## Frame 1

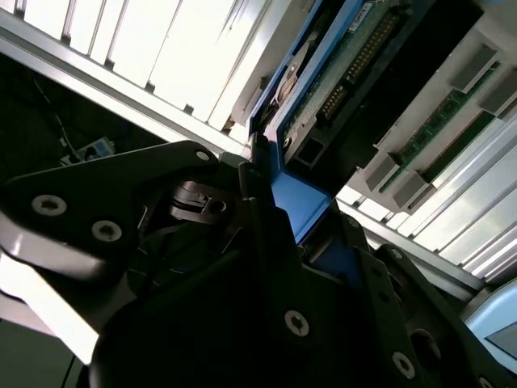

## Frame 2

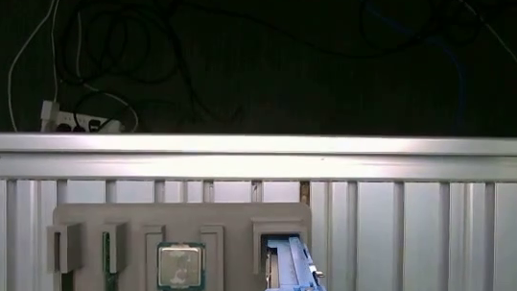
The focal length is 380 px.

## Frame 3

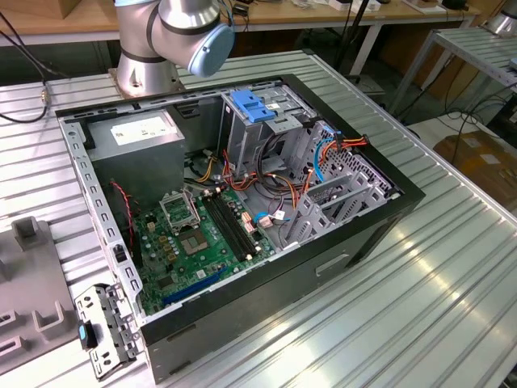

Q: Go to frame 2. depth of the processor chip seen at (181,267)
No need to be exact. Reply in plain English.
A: About 29 centimeters from the camera.
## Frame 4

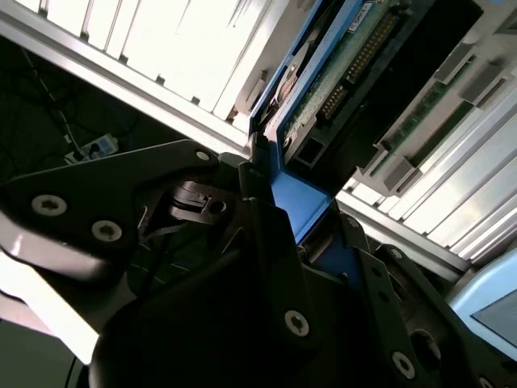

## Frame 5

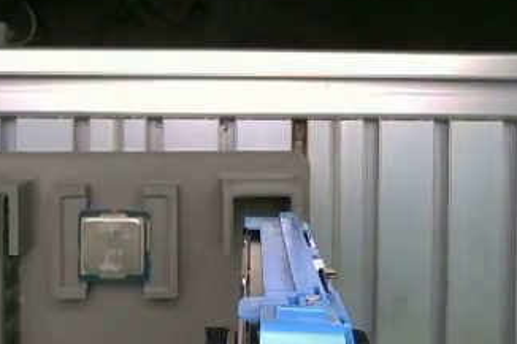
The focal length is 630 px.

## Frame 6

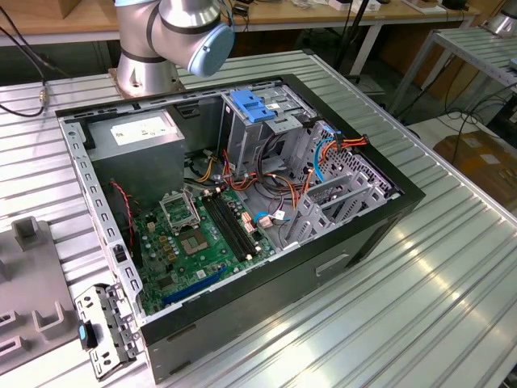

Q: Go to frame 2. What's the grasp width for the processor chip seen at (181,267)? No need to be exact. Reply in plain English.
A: Just about 4 centimeters.
